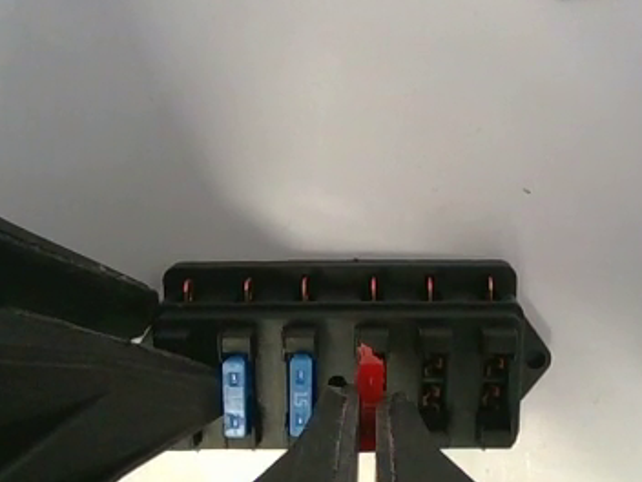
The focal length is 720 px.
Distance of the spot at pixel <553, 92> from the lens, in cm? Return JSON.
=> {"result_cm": 19}
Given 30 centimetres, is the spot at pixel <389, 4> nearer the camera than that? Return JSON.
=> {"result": true}
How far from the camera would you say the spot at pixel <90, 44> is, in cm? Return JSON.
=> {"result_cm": 20}
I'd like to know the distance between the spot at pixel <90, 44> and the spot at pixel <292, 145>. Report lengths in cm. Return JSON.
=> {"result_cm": 6}
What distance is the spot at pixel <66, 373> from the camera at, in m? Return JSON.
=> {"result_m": 0.13}
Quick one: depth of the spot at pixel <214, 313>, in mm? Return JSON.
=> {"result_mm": 177}
